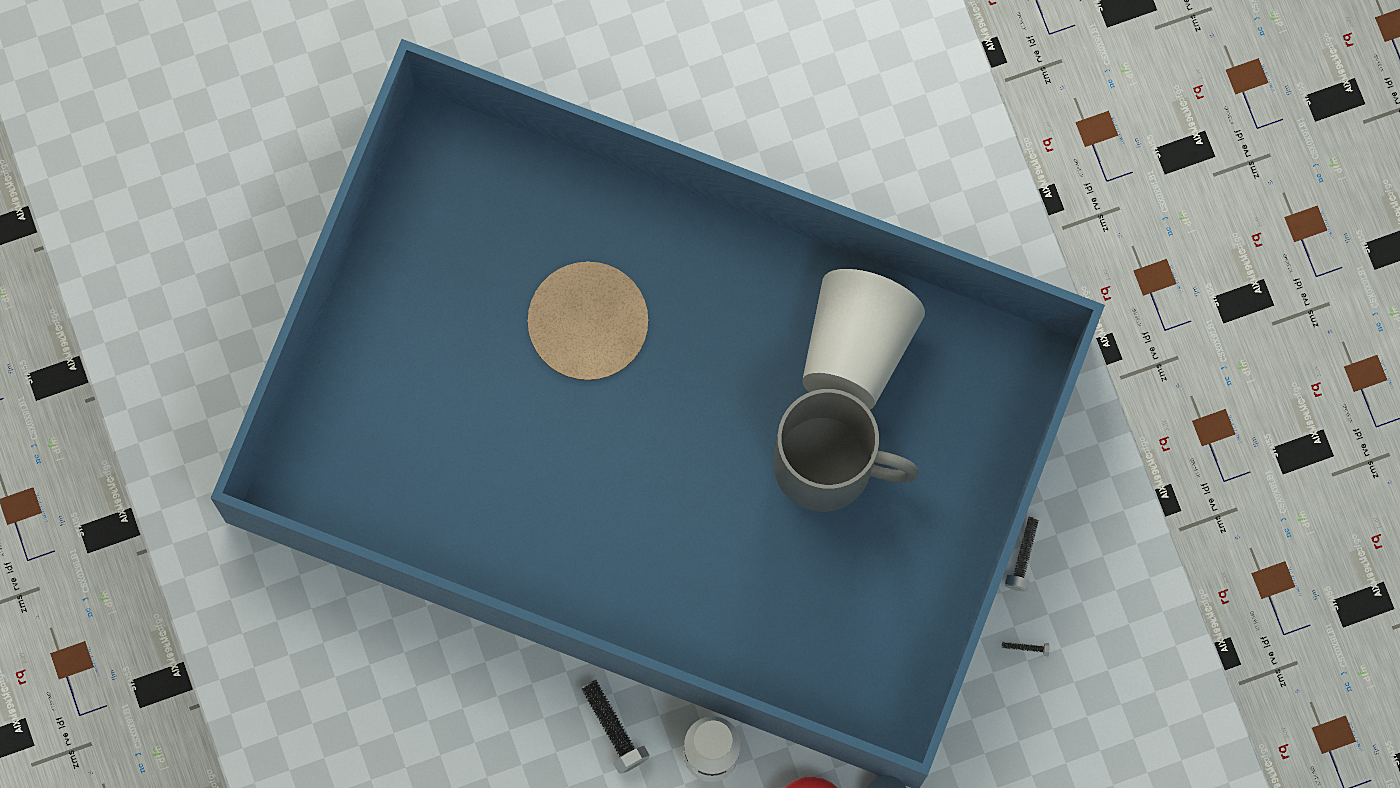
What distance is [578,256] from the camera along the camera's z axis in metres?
3.410

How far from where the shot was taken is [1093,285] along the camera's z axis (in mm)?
4175

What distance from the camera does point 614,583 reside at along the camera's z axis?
3.359m

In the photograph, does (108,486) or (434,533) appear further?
(108,486)

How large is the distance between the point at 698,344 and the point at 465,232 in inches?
8.39

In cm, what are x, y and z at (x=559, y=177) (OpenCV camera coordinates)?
(-11.6, -17.8, 342.3)

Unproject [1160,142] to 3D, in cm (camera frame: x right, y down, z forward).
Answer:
(46.6, -25.5, 420.4)

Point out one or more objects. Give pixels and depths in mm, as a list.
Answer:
- coaster (588, 321): 3396 mm
- bolt (614, 729): 3321 mm

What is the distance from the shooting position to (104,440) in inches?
162.67

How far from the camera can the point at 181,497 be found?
3371 mm

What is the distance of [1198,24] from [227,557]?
52.83 inches

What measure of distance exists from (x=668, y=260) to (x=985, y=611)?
411 millimetres

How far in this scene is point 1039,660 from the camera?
335.4 cm

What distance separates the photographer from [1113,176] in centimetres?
419.6

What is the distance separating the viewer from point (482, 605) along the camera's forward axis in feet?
10.663

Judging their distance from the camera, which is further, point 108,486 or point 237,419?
point 108,486

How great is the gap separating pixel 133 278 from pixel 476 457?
1.049 ft
